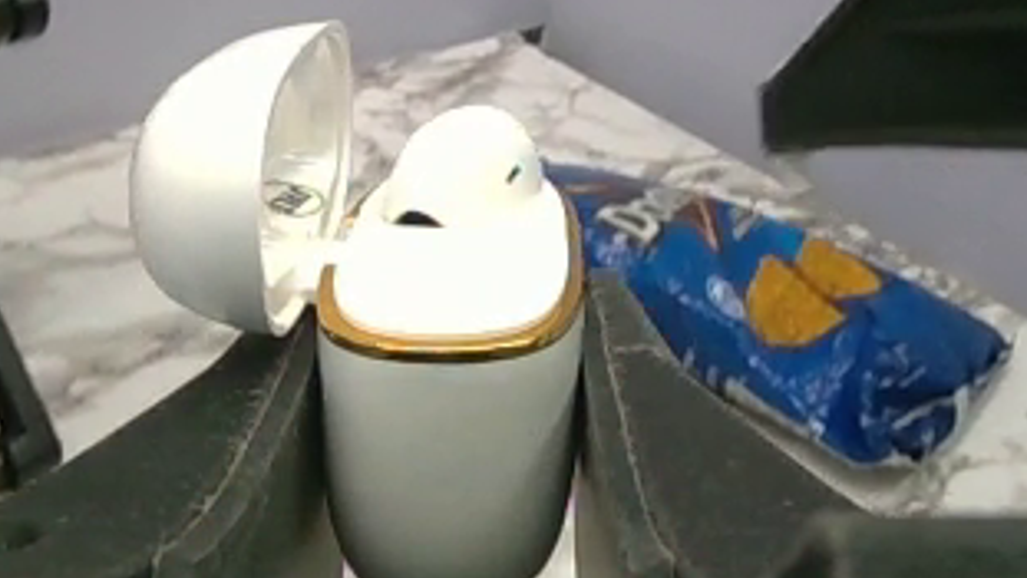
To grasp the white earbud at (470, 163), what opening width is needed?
About 1.5 centimeters
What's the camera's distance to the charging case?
About 10.6 centimeters
